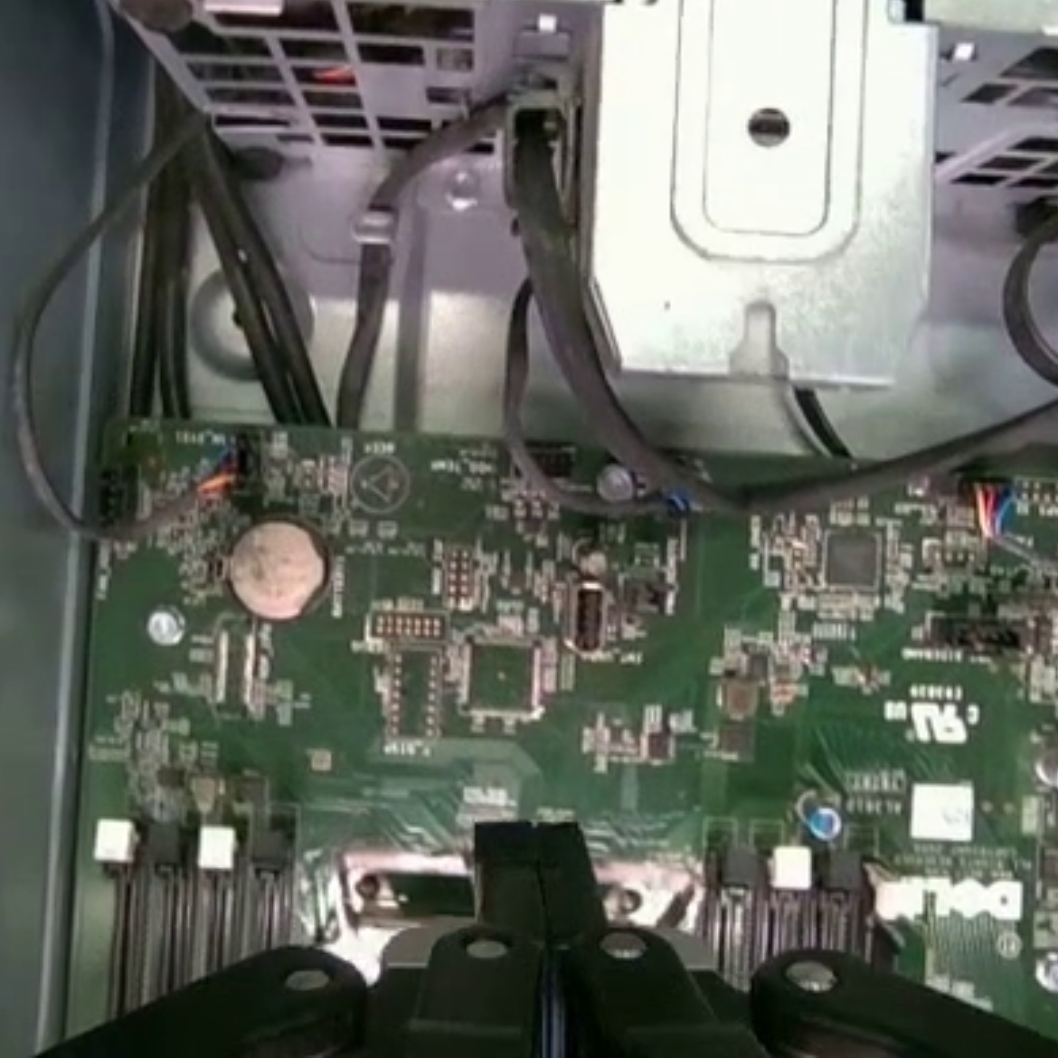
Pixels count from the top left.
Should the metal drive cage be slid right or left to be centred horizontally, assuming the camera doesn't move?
left

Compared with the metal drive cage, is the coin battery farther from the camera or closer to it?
farther

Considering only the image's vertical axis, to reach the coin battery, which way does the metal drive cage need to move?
down

